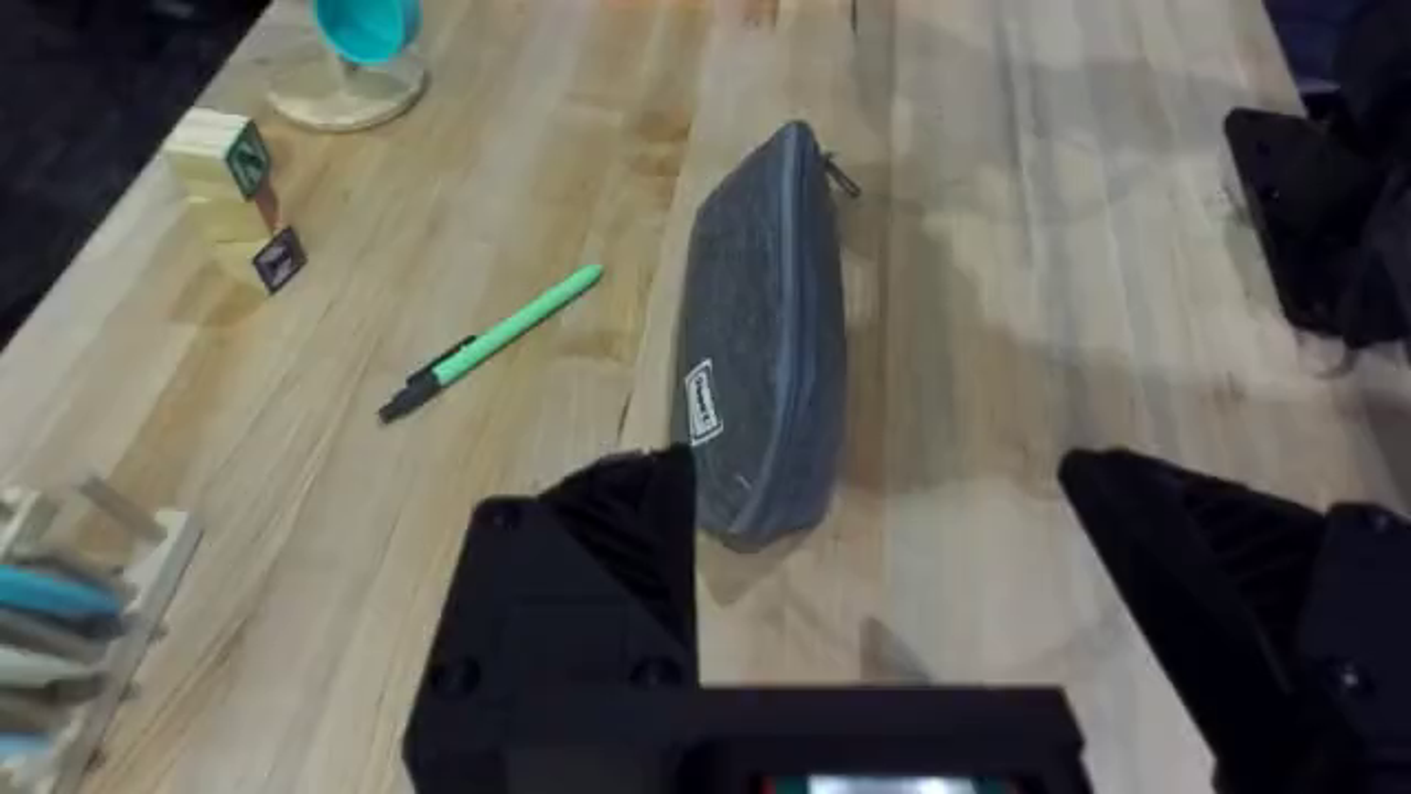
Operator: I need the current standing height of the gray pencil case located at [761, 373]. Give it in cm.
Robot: 9.6 cm
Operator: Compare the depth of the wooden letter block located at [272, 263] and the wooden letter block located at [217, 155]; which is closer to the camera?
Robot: the wooden letter block located at [217, 155]
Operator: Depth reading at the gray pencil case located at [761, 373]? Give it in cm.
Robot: 33.5 cm
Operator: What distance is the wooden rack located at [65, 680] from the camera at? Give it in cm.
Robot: 30.0 cm
